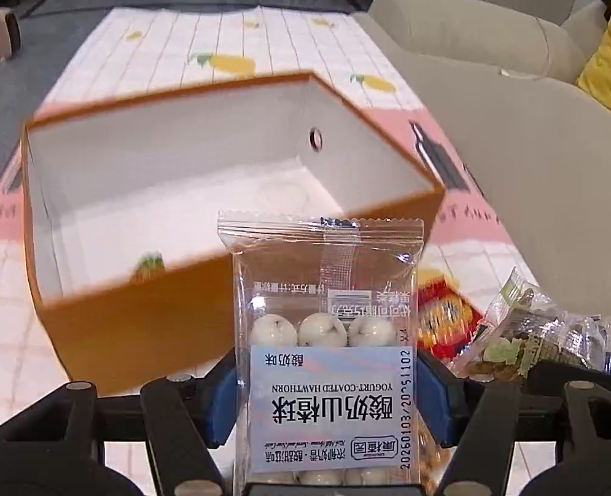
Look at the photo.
What's the camera's distance to the surface at (340, 134) in cm?
Answer:
43.9 centimeters
Could you estimate how far the surface at (34, 369) is from the camera in cm?
Answer:
30.1 centimeters
Tell me the distance from the viewpoint to the surface at (517, 110). (Unit: cm)
Answer:
74.9 centimeters
Let me know the depth of the surface at (272, 91). (Unit: cm)
Answer:
44.4 centimeters
In three-dimensional space, how far apart are the surface at (340, 134) and the surface at (386, 408) in cm?
Answer:
35.0 centimeters
distance camera the surface at (514, 61)
(Unit: cm)
Answer:
98.5 centimeters
How far off is the surface at (609, 168) from whoever took this picture in cm?
Answer:
65.7 centimeters
